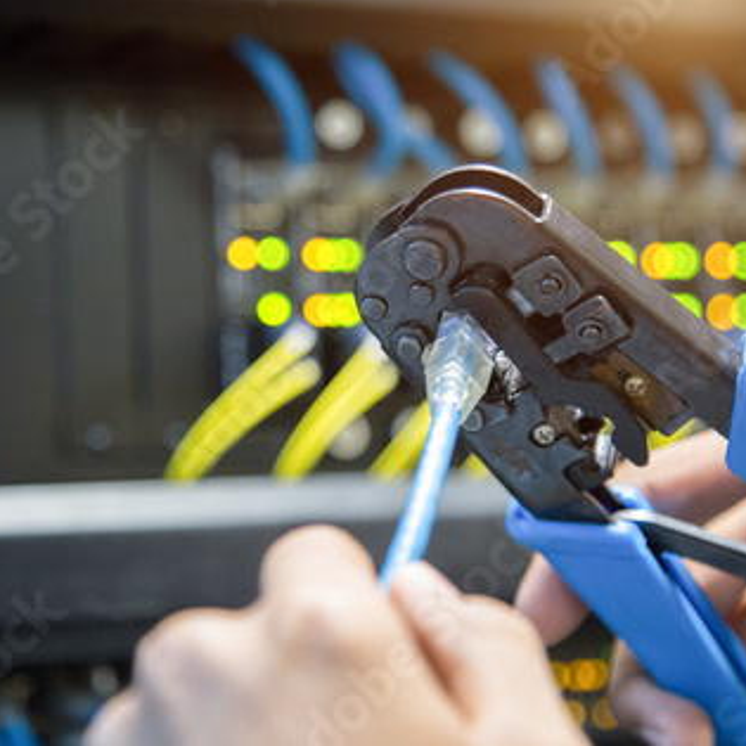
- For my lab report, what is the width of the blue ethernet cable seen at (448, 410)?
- 0.5cm.
